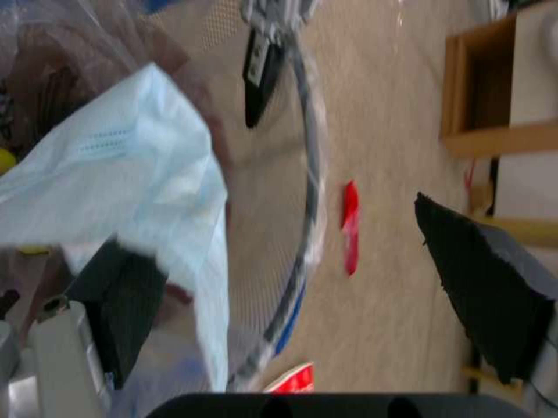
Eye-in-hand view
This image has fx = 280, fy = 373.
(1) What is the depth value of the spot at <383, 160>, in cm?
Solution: 104.6 centimeters.
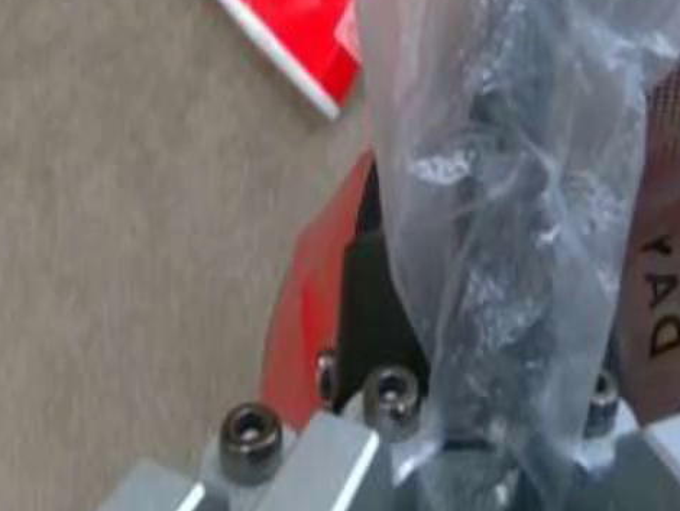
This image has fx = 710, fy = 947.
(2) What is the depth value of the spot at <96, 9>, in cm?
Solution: 46.0 centimeters.
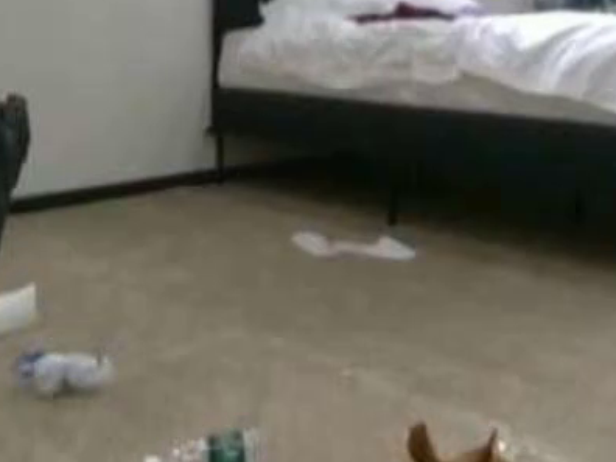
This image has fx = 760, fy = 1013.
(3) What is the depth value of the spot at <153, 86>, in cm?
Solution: 308.6 centimeters.
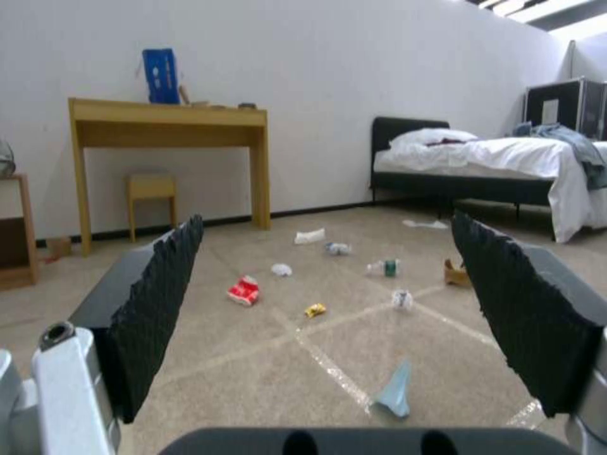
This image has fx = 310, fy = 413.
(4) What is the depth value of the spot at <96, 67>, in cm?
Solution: 238.0 centimeters.
